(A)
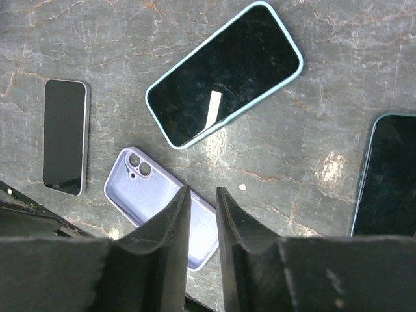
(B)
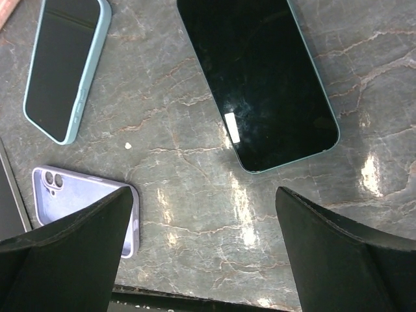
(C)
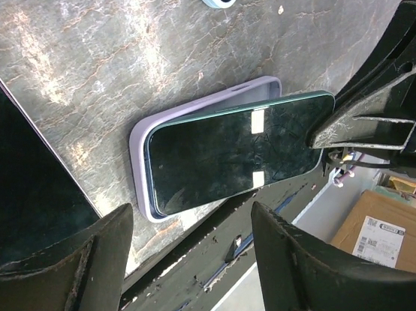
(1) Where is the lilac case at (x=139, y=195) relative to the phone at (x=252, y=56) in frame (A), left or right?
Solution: left
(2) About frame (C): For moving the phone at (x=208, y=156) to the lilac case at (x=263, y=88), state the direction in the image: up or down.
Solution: up
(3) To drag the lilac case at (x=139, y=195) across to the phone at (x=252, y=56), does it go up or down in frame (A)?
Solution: up
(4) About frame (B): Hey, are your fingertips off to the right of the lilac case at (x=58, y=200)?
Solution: Yes
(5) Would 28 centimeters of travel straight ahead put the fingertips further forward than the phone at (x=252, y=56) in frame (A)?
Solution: Yes
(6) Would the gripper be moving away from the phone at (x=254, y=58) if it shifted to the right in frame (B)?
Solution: No
